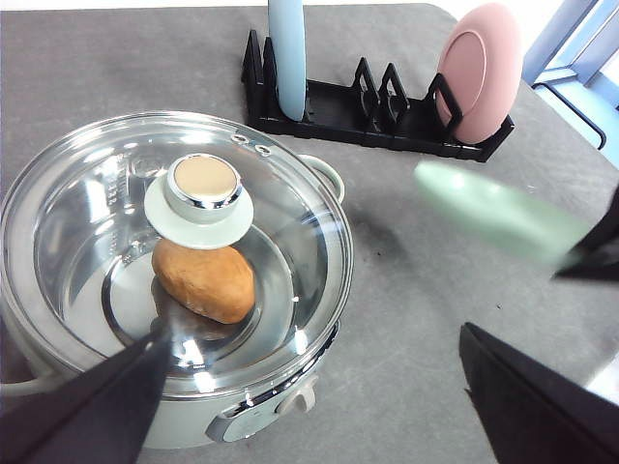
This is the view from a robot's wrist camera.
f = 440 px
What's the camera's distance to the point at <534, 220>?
Maybe 42.7 centimeters.
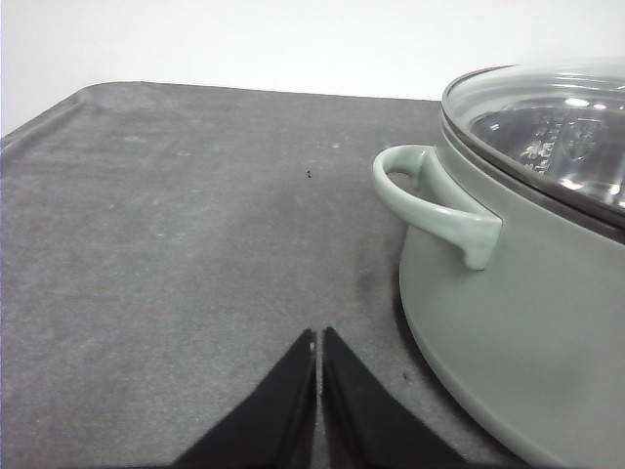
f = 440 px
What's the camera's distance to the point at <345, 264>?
Maybe 35.3 centimeters.
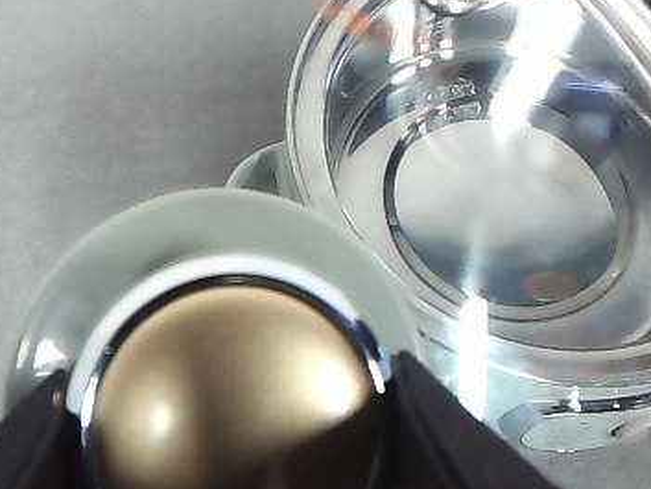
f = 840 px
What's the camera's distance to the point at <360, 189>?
Maybe 44.0 centimeters.
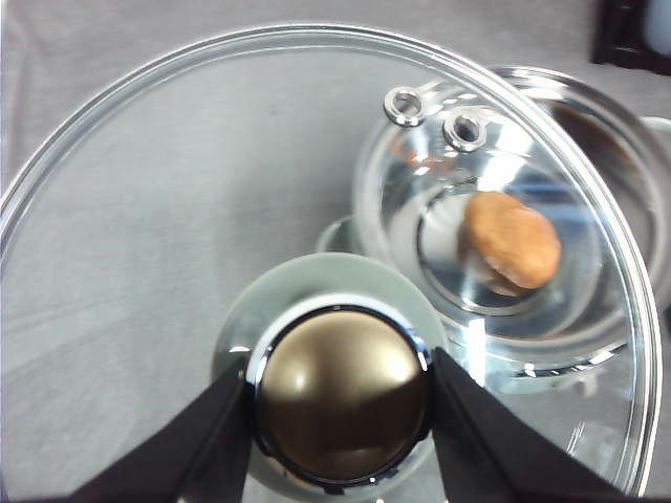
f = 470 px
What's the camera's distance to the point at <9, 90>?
Maybe 61.7 centimeters.
